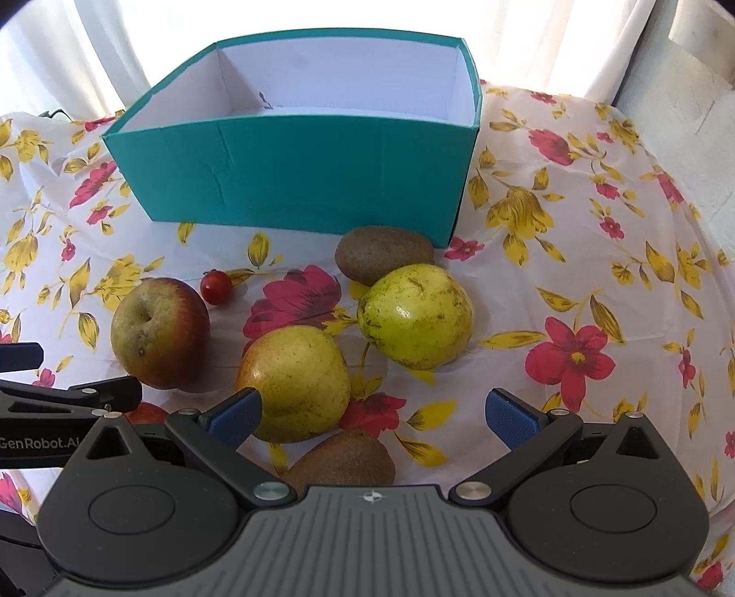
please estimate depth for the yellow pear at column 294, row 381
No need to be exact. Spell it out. one hundred sixty millimetres
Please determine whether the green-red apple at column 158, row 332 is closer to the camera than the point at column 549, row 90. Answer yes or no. yes
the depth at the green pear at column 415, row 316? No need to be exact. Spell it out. one hundred seventy-two millimetres
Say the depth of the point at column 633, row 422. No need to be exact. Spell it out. sixty-nine millimetres
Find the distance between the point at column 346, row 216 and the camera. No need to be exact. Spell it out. two hundred forty-two millimetres
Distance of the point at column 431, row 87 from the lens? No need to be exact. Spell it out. three hundred thirteen millimetres
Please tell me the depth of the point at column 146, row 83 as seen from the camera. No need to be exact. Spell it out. three hundred sixty-one millimetres
